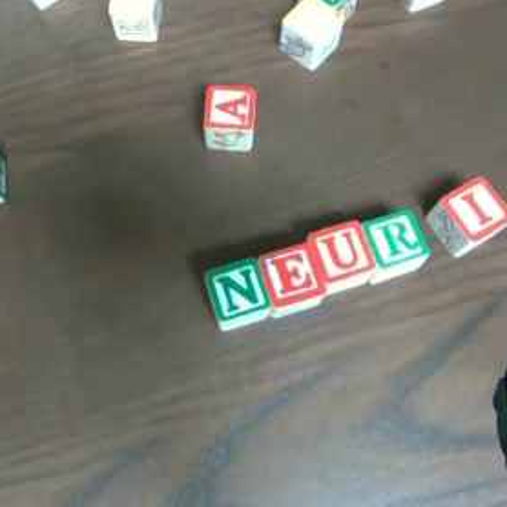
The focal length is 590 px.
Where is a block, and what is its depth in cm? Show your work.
Position in the image: (469, 216)
Endpoints: (439, 238), (496, 196)
Size in the image = √((496 - 439)² + (238 - 196)²) = 71 px
Real size ≈ 4.0 cm
Distance = focal length · real size / size in the image = 590 · 4.0 / 71 = 33.2 cm
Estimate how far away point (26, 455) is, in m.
0.31
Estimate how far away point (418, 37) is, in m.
0.41
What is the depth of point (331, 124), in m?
0.38
